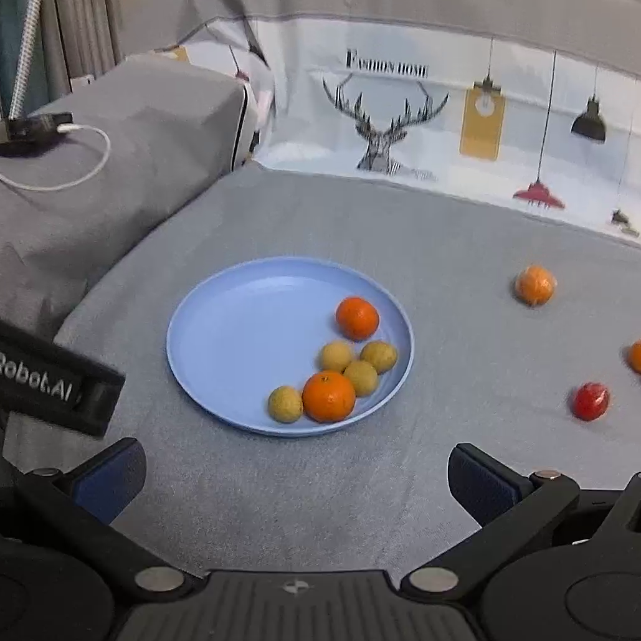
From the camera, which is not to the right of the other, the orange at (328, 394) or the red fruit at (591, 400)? the orange
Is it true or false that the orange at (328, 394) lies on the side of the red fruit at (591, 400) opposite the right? true
